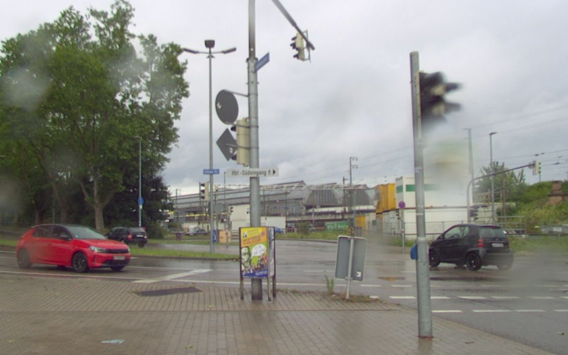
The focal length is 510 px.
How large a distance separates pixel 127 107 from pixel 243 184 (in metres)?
13.2

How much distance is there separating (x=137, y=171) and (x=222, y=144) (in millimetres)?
42410

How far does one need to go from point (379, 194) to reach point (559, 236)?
18.1 metres

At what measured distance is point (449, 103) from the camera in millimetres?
6474

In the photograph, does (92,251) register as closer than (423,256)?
No

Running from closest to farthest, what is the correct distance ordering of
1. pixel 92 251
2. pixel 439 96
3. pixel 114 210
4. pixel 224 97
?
pixel 439 96 → pixel 224 97 → pixel 92 251 → pixel 114 210

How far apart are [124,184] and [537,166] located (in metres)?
34.4

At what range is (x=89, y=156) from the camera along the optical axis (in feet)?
158

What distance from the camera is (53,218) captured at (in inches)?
2267

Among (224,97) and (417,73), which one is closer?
(417,73)

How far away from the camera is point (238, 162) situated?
9137mm

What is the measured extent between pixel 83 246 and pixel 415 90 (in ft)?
37.0

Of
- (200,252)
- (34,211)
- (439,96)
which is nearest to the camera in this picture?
(439,96)

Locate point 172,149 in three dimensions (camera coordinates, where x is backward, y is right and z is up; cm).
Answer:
(-4929, -1090, 264)

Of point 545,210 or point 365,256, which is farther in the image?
point 545,210

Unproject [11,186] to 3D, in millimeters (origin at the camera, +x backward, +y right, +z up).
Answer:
(-66500, -36930, -1189)

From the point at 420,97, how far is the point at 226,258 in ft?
49.9

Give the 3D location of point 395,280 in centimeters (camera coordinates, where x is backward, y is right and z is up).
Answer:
(-1200, 257, -235)

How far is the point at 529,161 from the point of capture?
33859 millimetres

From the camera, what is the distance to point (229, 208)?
40.6 meters

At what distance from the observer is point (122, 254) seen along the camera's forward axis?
586 inches

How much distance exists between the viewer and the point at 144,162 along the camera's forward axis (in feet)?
160

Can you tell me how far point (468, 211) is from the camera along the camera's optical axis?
46.0 meters
